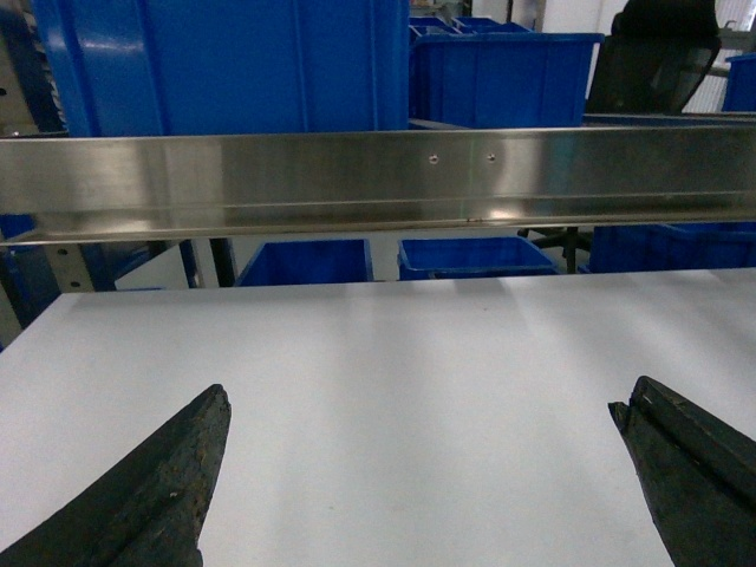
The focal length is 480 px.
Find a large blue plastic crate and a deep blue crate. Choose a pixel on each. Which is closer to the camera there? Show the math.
Large blue plastic crate: at (145, 67), depth ≈ 42.2 cm
Deep blue crate: at (704, 245), depth ≈ 89.2 cm
Depths: 42.2 < 89.2
Closer: large blue plastic crate
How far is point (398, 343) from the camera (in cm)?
47.2
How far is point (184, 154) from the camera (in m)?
0.440
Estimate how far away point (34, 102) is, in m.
0.526
